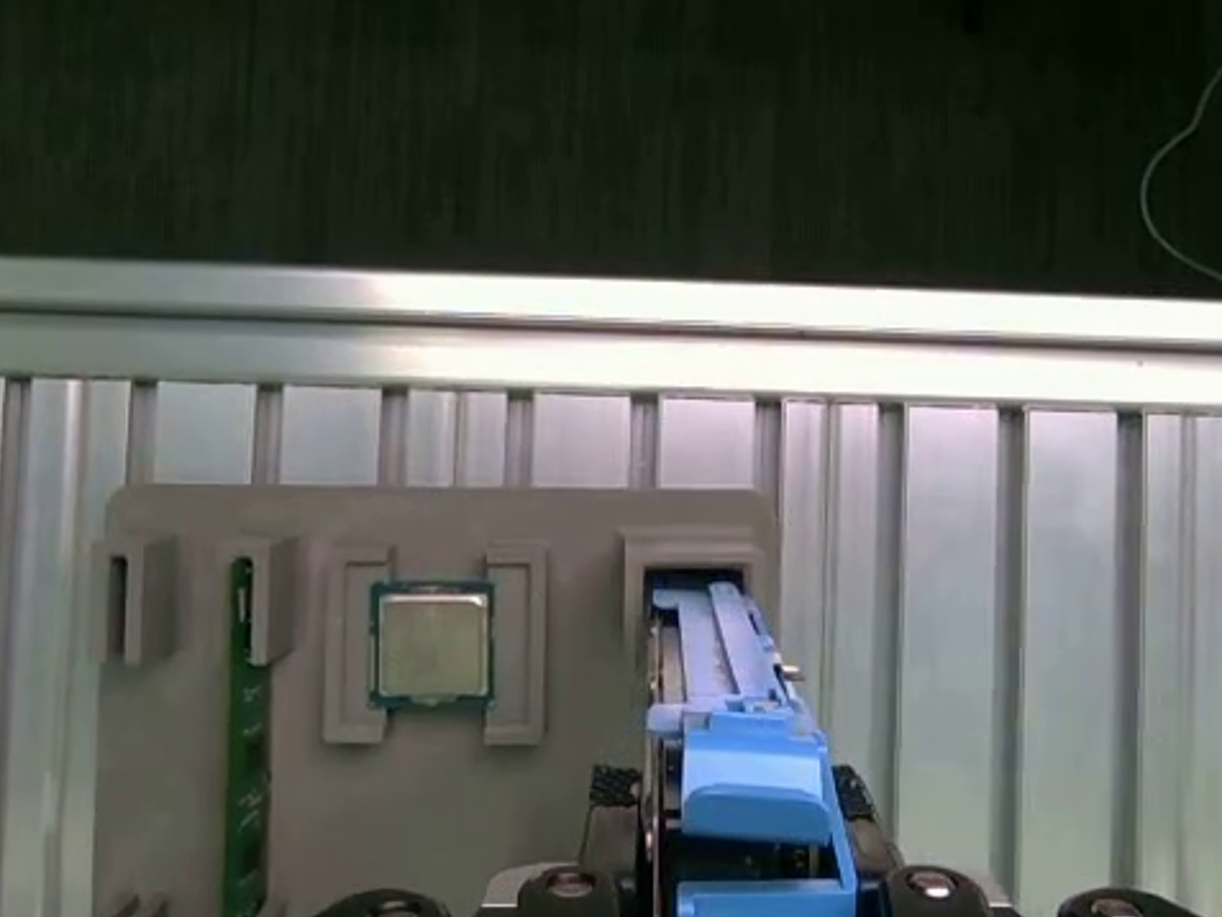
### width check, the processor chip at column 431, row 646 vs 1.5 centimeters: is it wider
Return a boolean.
True

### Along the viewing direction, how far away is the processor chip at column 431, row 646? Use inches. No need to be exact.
I'd say 12 inches.

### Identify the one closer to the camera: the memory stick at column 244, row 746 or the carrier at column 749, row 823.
Looks like the carrier.

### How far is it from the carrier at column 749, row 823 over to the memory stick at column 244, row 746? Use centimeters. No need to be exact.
It's about 22 centimeters.

